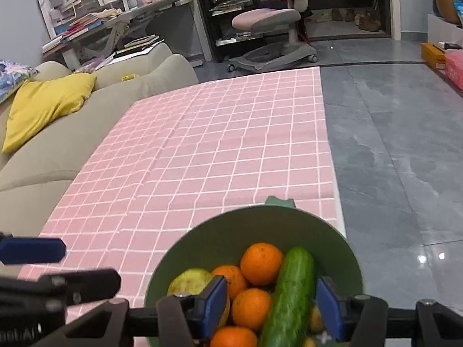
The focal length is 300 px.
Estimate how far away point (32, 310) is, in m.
0.077
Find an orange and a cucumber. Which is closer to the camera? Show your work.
Orange: at (260, 264), depth ≈ 30.0 cm
Cucumber: at (282, 336), depth ≈ 23.0 cm
Compare the depths: 23.0 < 30.0
Closer to the camera: cucumber
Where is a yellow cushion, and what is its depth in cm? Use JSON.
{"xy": [40, 103], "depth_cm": 95.4}
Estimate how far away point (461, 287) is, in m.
0.669
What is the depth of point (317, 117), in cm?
57.4
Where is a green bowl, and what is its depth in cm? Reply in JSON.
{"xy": [220, 241], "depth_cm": 31.6}
